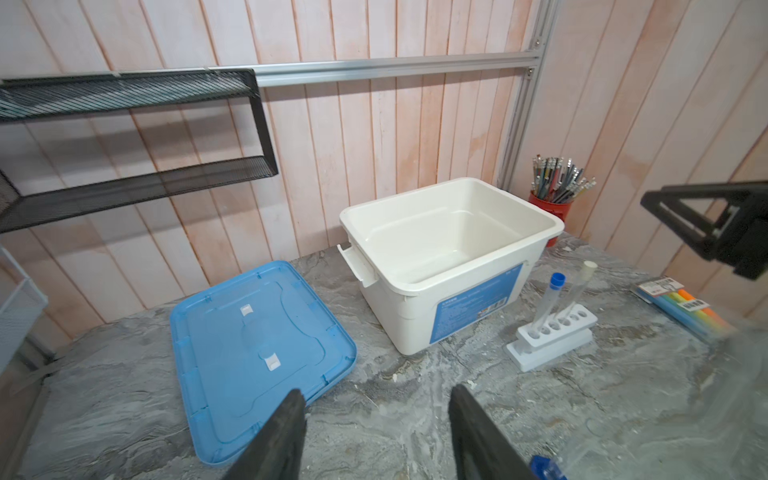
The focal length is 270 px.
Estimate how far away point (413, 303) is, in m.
0.360
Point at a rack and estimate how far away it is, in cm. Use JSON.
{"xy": [65, 91], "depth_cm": 29.7}
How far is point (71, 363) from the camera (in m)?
0.460
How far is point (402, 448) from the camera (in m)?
0.351
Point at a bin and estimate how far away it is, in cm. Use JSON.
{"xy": [446, 249], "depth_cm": 65.4}
